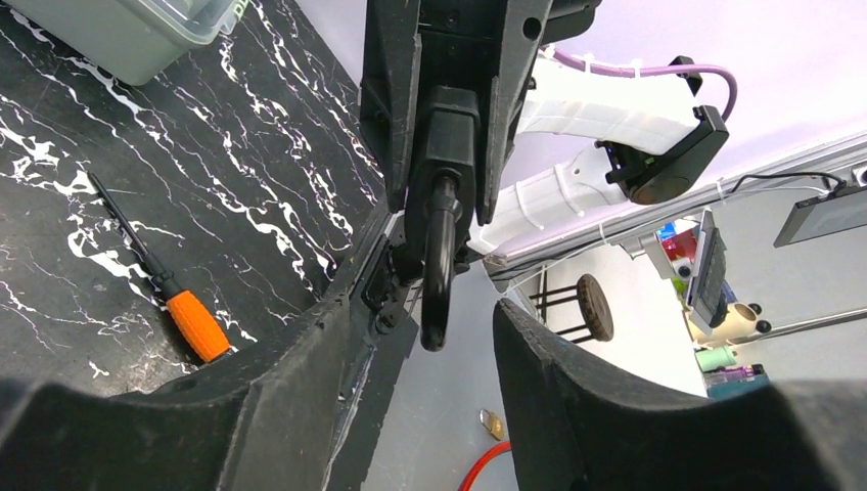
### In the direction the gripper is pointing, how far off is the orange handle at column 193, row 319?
0.109 m

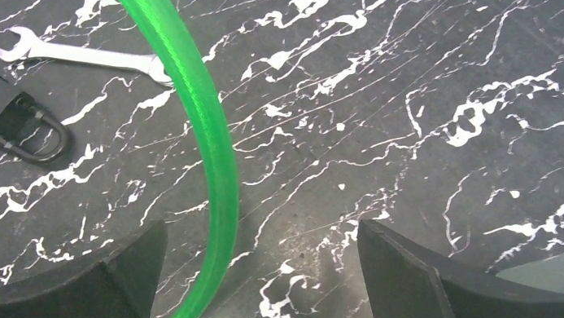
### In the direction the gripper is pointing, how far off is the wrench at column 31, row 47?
0.218 m

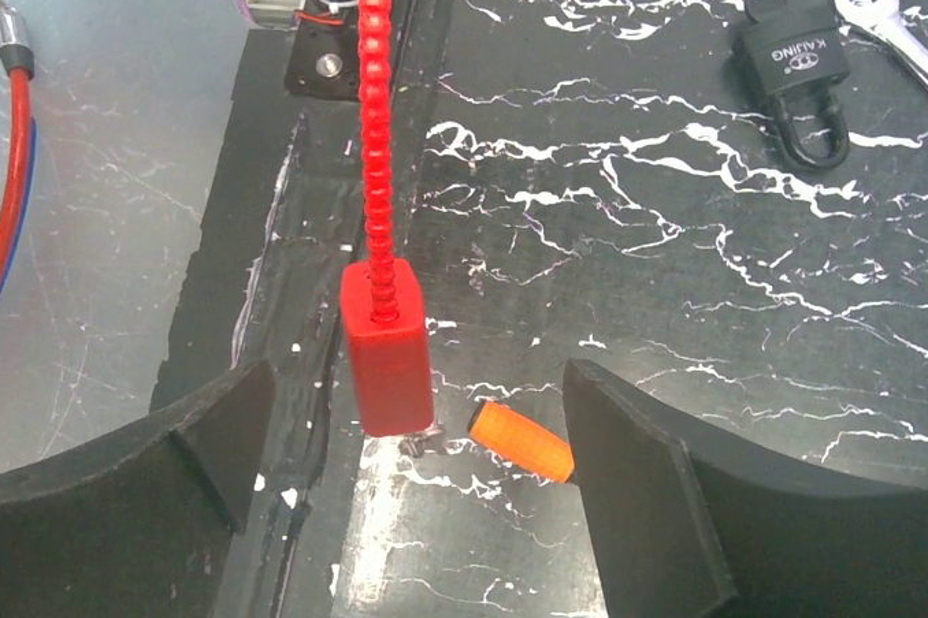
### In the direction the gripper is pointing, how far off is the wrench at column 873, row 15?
0.305 m

